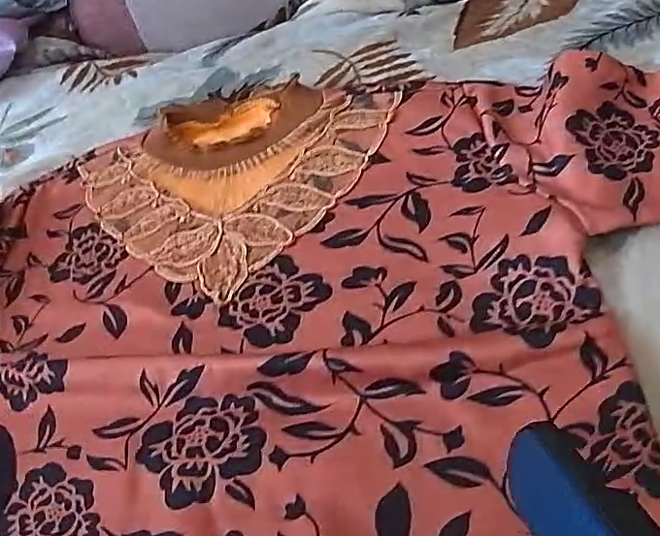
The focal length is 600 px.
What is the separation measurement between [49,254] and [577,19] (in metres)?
0.55

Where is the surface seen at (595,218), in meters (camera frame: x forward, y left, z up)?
(0.342, -0.164, 0.029)

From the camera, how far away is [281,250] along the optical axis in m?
0.41

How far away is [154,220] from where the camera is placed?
0.45 m

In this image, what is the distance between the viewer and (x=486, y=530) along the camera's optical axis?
0.25 m

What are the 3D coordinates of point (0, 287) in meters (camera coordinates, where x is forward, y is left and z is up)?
(0.445, 0.274, -0.018)

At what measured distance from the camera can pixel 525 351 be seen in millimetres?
304

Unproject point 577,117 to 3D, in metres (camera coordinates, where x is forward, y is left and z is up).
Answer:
(0.390, -0.178, 0.104)

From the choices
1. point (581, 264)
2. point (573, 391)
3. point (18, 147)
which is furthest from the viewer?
point (18, 147)

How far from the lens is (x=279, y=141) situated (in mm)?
478

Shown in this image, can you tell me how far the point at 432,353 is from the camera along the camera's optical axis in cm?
30.9

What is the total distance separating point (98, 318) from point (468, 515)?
28.0 cm

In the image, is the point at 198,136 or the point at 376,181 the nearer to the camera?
the point at 376,181

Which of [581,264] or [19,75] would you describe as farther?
[19,75]

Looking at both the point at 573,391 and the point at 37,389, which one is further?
the point at 37,389

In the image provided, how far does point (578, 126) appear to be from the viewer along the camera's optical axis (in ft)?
1.27

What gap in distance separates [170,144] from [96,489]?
0.31 meters

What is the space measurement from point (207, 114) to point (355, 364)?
30.9 centimetres

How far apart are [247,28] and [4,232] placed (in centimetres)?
38.6

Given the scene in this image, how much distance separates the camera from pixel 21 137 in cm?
61.8

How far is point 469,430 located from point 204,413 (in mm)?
147

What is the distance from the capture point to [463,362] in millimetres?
305

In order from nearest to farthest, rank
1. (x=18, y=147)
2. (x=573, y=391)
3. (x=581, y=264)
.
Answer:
(x=573, y=391)
(x=581, y=264)
(x=18, y=147)
